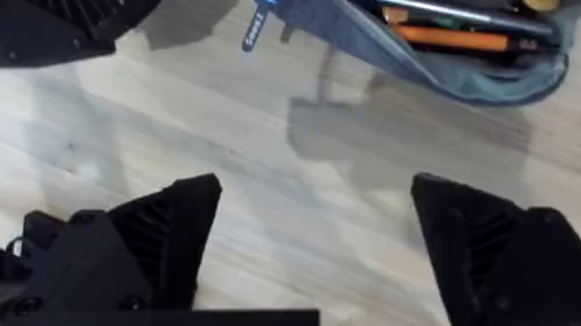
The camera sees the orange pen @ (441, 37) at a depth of 0.291m.
